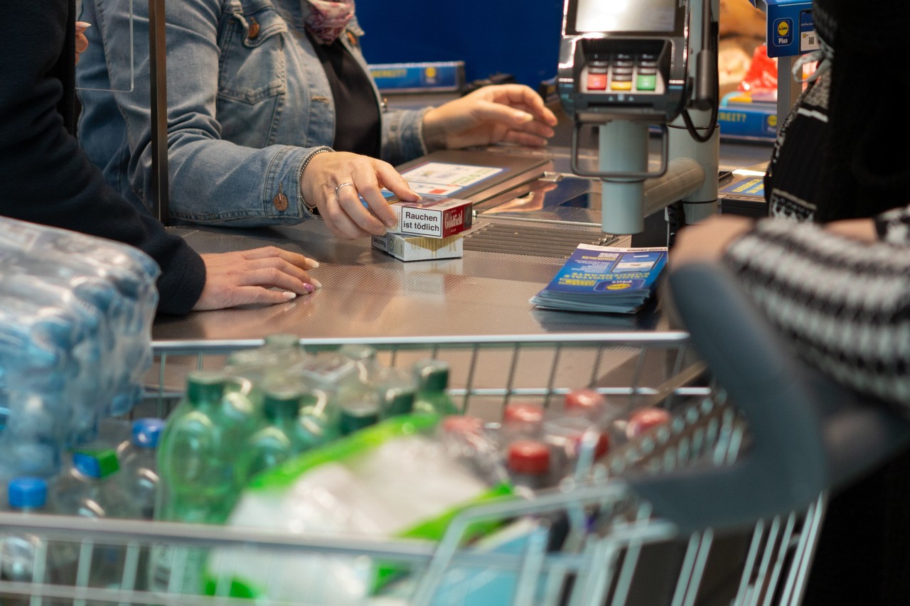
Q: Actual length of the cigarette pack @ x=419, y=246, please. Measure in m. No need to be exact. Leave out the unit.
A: 0.1
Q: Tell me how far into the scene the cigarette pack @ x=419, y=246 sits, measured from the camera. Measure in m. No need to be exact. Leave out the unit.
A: 1.6
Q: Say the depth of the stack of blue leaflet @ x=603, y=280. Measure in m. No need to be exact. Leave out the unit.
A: 1.5
